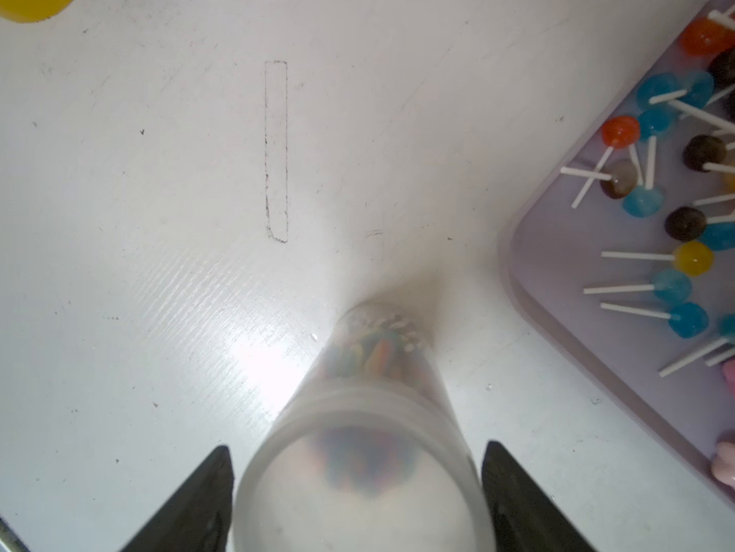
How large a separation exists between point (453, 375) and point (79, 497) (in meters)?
0.241

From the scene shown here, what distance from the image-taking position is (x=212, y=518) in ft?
0.263

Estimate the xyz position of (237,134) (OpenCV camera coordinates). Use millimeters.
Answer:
(-72, -73, 183)

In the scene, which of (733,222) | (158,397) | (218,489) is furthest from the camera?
(158,397)

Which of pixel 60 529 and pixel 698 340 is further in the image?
pixel 60 529

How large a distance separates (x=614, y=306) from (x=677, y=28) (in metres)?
0.121

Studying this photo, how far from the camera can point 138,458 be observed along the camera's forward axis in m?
0.203

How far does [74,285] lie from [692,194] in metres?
0.330

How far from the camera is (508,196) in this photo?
177 millimetres

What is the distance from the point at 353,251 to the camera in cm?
18.5

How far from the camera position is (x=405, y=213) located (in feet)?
0.596

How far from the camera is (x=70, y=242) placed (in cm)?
19.4

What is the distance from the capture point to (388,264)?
0.605 feet

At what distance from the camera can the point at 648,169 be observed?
0.552ft

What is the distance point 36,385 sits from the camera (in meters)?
0.203

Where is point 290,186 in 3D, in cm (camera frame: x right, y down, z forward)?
(-4.2, -4.6, 18.4)

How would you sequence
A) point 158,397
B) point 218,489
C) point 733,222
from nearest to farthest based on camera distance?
point 218,489 < point 733,222 < point 158,397

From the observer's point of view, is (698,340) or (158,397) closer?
(698,340)

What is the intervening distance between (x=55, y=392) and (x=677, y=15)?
0.383m

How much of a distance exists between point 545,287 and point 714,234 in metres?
0.073

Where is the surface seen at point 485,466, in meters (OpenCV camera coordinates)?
(0.032, 0.049, 0.098)

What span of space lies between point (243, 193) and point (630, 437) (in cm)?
23.5
